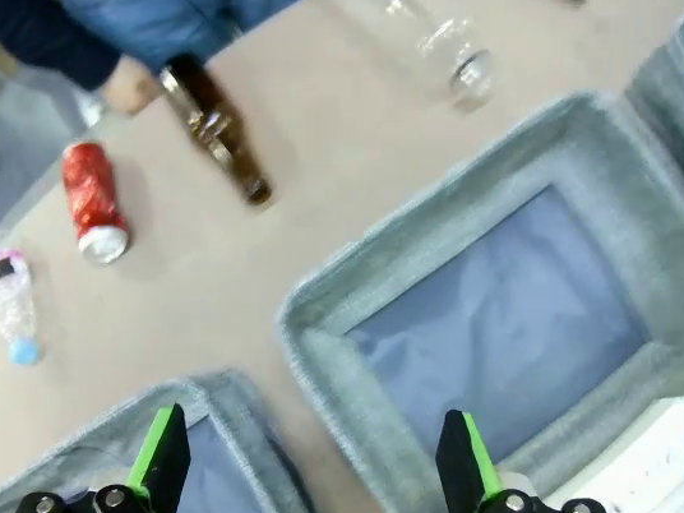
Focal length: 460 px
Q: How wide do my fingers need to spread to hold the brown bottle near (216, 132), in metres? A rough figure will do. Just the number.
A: 0.05
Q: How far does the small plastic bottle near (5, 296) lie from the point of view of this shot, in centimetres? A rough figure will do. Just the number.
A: 45
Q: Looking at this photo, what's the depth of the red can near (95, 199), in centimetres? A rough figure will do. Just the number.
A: 43
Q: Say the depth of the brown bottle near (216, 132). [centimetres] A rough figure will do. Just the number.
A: 40
